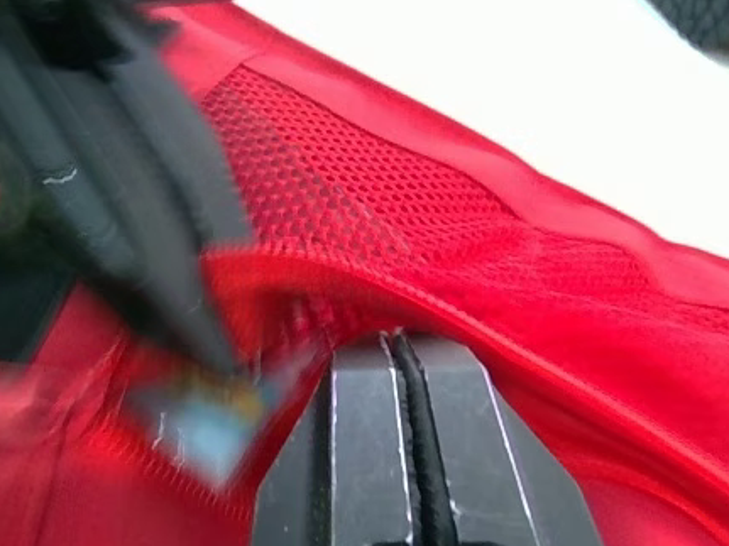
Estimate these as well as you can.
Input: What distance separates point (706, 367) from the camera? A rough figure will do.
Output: About 0.11 m.
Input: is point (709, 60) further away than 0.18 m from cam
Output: Yes.
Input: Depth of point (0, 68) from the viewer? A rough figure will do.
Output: About 0.11 m.
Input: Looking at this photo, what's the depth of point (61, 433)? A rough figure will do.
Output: About 0.11 m.
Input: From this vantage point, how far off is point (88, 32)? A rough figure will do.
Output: About 0.13 m.
